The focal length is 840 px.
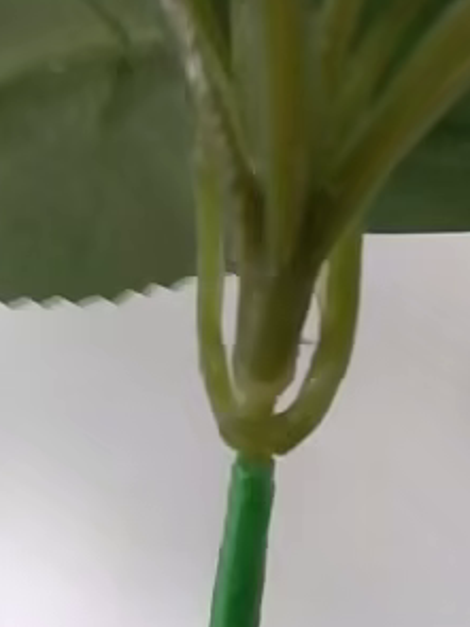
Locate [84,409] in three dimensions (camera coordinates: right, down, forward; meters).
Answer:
(-0.071, 0.045, 0.395)

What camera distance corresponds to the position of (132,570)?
15.60 inches

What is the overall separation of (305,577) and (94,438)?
0.118 meters

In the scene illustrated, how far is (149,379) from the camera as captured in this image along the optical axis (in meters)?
0.368

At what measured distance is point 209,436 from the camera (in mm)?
356

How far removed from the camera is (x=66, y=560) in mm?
422

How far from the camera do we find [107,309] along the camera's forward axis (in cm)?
37.4

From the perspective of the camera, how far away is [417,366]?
0.297 m

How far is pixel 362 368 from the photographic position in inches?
12.18

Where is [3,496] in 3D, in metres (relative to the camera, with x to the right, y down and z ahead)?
(-0.123, 0.096, 0.442)

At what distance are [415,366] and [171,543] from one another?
0.149m

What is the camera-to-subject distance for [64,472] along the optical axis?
16.14 inches

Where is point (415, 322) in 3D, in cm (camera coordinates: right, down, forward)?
(6.3, 0.3, 29.4)

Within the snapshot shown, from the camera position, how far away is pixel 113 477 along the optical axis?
0.392m
